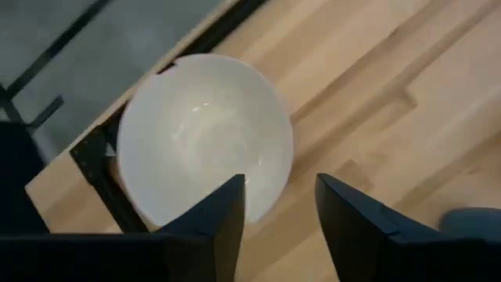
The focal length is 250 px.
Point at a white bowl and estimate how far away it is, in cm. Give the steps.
Pixel: (206, 129)
Opposite edges: (118, 142), (291, 136)
Apparent size = sqrt((291 - 118)**2 + (142 - 136)**2) = 173 px
Real size ~ 20.8 cm
Depth = focal length * real size / apparent size = 250 * 20.8 / 173 = 30.1 cm
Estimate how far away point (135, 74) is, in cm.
117.7
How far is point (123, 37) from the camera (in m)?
1.201
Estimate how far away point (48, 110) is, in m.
1.245
